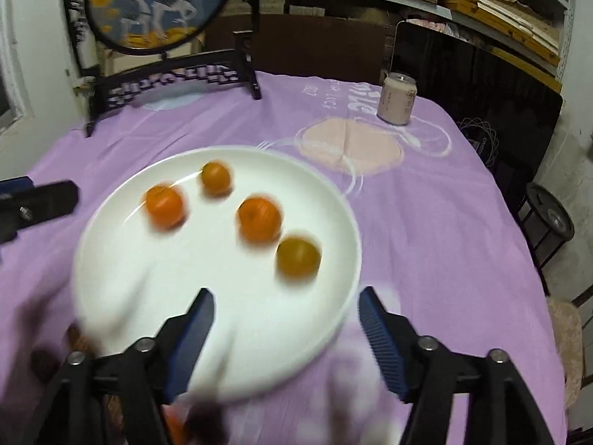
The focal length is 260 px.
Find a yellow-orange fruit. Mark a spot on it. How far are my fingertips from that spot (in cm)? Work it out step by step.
Where the fingertips would meet: pixel (290, 297), depth ~ 12.9 cm
Yellow-orange fruit: pixel (298, 260), depth ~ 19.5 cm
Ahead = object depth - fingertip depth = 19.5 - 12.9 = 6.6 cm
Right of the fingertips ~ 0.7 cm
Down from the fingertips ~ -1.0 cm
Total distance = sqrt(ahead**2 + right**2 + down**2) = sqrt(6.6**2 + 0.7**2 + (-1.0)**2) = 6.7 cm
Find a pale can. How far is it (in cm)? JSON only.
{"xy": [399, 98], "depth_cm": 39.5}
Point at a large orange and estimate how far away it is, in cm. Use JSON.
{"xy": [164, 204], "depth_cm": 22.7}
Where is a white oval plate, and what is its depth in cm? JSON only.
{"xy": [155, 296], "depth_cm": 19.7}
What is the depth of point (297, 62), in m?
1.01
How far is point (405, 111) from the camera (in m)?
0.41
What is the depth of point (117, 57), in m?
0.98
